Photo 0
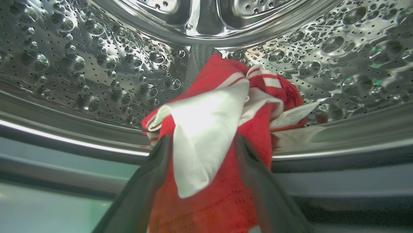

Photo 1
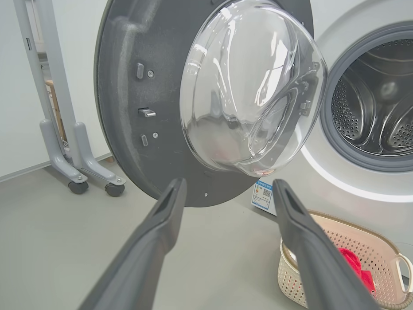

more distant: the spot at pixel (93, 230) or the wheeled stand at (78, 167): wheeled stand at (78, 167)
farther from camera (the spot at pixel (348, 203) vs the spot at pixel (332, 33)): spot at pixel (348, 203)
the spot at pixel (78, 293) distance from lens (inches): 17.5
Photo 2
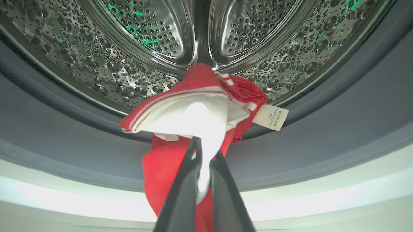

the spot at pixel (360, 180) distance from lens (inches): 4.9
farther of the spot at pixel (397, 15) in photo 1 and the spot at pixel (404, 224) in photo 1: spot at pixel (404, 224) in photo 1
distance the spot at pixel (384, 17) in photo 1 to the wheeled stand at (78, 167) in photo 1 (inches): 34.8
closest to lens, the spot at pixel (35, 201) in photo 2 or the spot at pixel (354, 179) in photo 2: spot at pixel (354, 179) in photo 2
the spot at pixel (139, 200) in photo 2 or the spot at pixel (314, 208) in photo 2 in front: spot at pixel (314, 208) in photo 2
